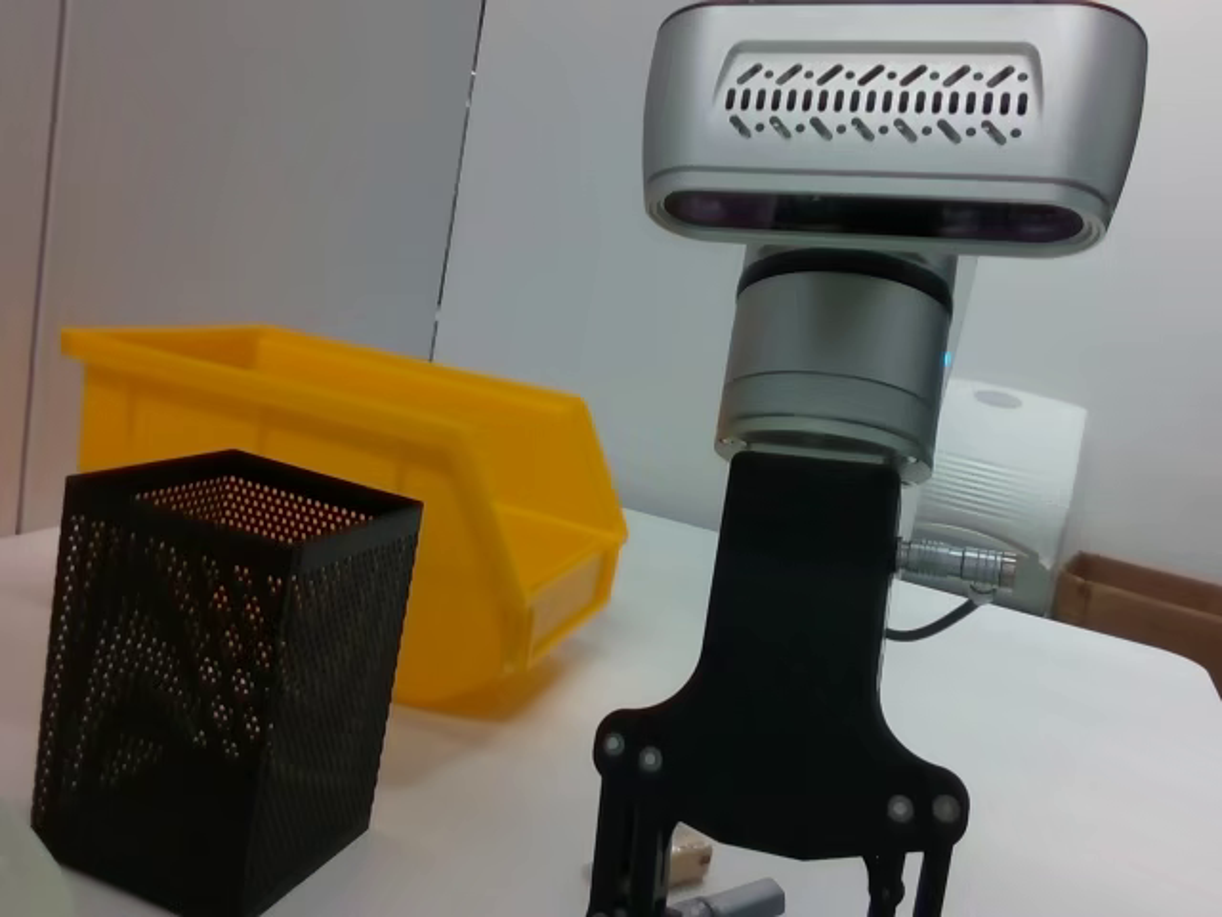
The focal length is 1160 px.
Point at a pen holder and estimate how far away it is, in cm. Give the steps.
Position in the image: (209, 700)
Edge pixels: (46, 659), (388, 711)
Span in pixels = sqrt((388 - 46)**2 + (711 - 659)**2) = 346 px
Actual span ~ 9.9 cm
Distance from the camera = focal length * actual span / span in pixels = 1160 * 9.9 / 346 = 33.2 cm
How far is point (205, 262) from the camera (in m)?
0.68
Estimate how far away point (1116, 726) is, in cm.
61.1
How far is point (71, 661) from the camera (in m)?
0.32
